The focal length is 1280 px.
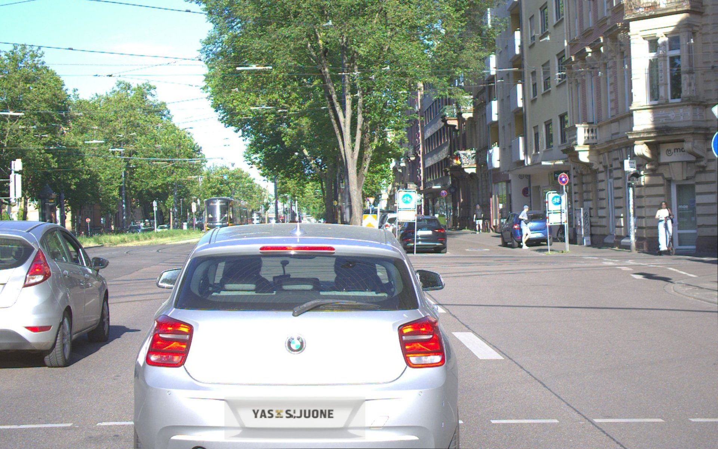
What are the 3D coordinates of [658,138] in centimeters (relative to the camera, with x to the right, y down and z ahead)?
(984, -264, 4175)

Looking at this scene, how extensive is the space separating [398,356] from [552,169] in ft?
187

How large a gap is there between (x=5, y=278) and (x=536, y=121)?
5697cm

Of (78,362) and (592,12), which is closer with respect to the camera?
(78,362)

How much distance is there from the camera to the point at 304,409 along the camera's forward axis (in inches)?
256

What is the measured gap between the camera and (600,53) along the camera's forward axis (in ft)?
165

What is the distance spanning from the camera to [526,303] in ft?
68.1

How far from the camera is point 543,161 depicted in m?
66.3

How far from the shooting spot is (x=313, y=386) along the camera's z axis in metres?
6.57

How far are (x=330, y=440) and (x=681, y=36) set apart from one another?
37.5m

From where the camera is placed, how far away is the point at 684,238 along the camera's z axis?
42.5 metres

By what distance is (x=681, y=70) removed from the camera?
1631 inches

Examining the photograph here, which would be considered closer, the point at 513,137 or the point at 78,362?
the point at 78,362

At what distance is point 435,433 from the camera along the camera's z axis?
6167mm

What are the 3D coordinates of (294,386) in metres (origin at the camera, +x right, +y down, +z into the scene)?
(-0.32, 0.85, 6.60)

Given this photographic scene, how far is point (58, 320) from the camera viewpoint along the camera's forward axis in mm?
11803

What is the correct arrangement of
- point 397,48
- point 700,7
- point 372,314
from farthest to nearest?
point 397,48
point 700,7
point 372,314

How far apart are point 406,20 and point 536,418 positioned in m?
47.0

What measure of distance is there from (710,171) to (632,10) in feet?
22.8

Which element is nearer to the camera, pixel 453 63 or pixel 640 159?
pixel 640 159

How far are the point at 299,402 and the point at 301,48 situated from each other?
49.6 metres

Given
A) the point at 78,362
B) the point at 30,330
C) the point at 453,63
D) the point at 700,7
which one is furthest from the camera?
the point at 453,63

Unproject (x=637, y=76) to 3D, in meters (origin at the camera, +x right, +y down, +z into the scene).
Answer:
(10.01, -5.05, 45.60)
